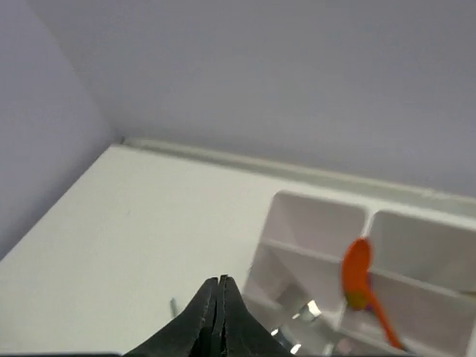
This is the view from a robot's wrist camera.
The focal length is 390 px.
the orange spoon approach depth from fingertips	94 mm
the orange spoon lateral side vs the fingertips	right
